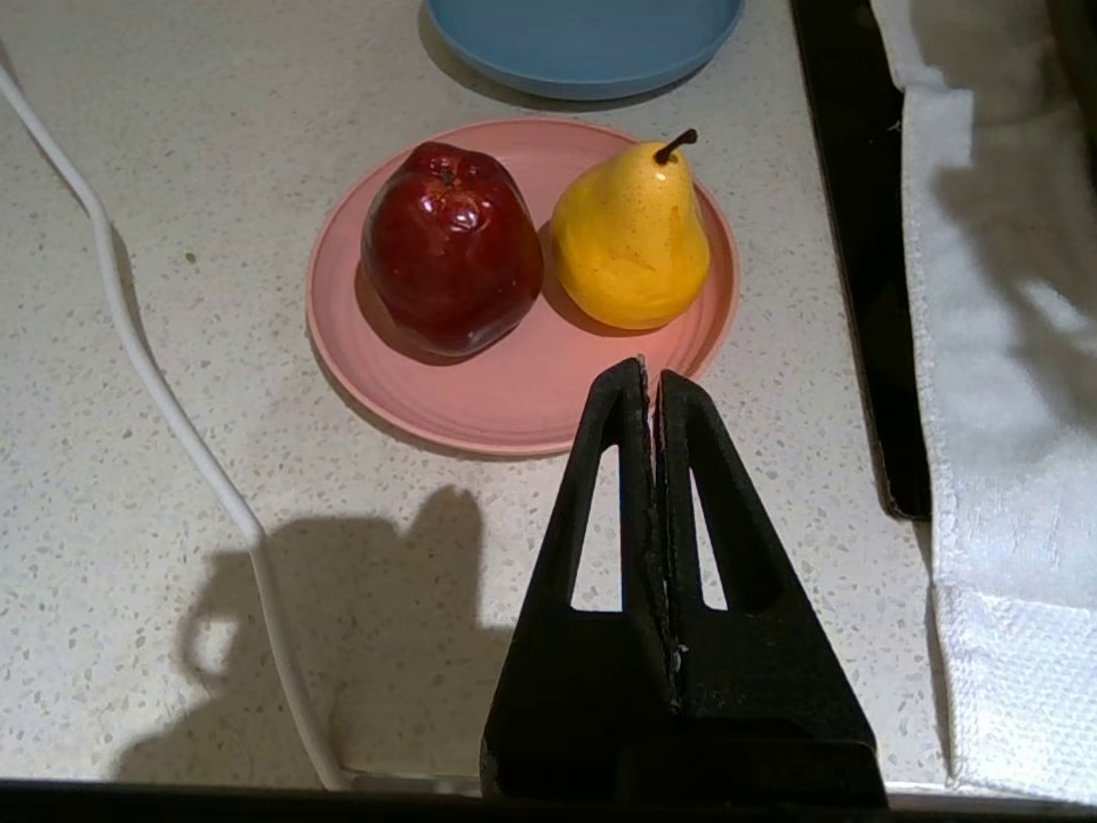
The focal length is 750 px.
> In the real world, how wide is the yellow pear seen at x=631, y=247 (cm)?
6.1 centimetres
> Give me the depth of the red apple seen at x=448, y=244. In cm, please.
27.0 centimetres
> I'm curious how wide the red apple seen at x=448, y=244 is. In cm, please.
6.5 centimetres
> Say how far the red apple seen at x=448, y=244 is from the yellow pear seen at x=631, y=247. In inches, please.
2.8 inches
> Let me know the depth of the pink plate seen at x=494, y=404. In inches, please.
12.5 inches
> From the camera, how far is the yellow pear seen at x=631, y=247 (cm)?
29.1 centimetres
